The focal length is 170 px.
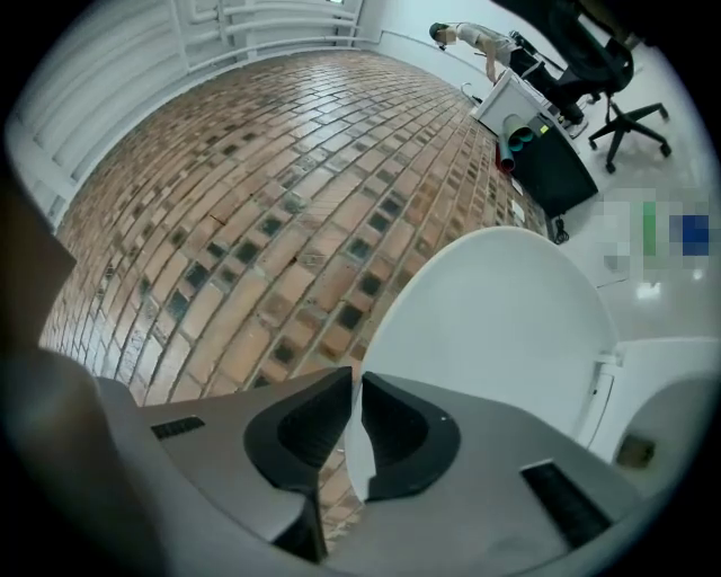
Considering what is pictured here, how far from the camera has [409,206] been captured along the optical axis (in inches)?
16.33

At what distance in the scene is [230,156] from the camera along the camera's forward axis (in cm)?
34.7

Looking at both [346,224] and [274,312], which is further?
[346,224]

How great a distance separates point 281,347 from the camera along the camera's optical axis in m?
0.281

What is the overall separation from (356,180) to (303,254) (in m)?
0.245

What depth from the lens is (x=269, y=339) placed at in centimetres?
28.0

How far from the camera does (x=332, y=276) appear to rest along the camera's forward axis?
1.084 feet

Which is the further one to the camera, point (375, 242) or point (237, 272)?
point (375, 242)

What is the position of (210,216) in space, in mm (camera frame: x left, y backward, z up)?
(329, -302, 155)

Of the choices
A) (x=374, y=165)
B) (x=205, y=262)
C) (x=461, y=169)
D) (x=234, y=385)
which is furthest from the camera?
(x=461, y=169)

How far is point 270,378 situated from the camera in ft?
0.868

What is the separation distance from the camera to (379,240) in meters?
0.370

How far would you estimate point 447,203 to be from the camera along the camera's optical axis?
455mm

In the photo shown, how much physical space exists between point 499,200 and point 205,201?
1030mm

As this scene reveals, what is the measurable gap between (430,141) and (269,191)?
0.662 m

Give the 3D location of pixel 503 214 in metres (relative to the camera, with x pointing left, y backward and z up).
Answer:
(-0.604, -0.530, 0.286)

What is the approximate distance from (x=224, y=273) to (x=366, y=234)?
1.006 feet
